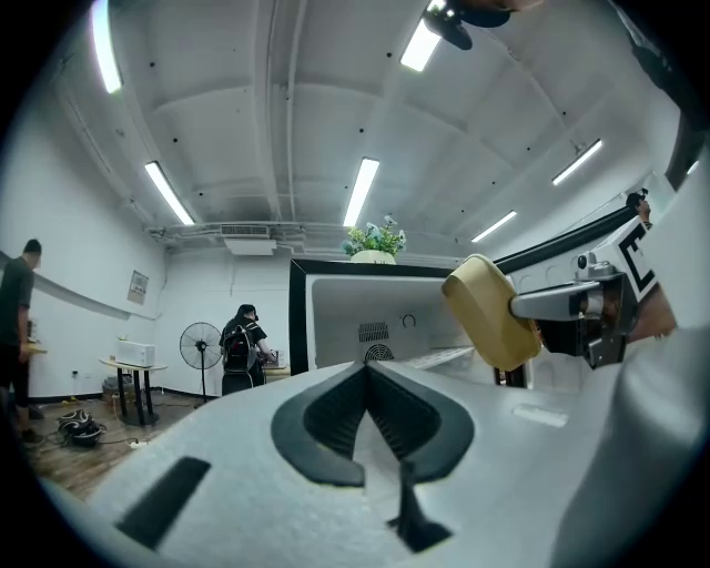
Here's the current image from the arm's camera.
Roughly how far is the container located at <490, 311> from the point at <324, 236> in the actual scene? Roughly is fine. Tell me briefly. About 3.7 m, straight-line.
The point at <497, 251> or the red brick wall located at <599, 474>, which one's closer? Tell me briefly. There isn't a red brick wall in this view.
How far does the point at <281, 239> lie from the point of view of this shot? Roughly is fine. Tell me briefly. 3.0 m, roughly.
